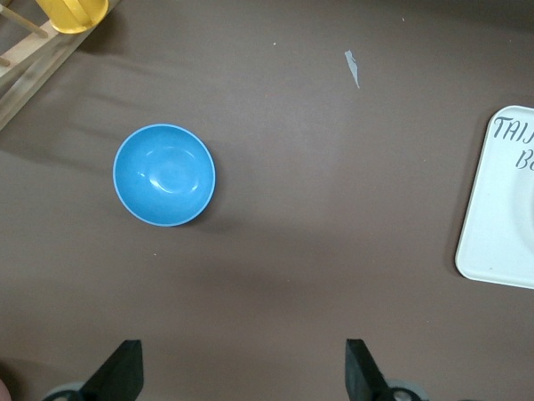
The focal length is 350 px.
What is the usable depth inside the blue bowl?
About 3.7 centimeters.
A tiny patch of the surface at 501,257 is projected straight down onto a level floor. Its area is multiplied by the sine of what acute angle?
About 90°.
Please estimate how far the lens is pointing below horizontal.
About 84°.
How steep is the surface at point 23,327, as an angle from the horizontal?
About 0°.
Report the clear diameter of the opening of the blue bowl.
About 12.7 centimeters.
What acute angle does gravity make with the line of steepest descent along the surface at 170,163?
About 79°.
